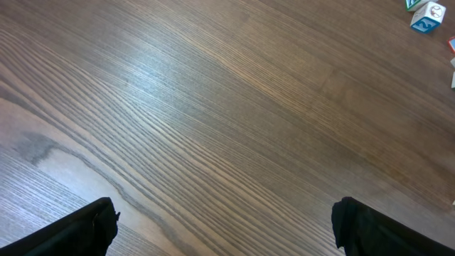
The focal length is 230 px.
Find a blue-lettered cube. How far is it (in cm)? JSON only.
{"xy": [429, 16], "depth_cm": 37.1}
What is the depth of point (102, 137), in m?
0.33
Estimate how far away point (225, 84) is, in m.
0.36
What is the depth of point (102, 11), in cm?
36.3
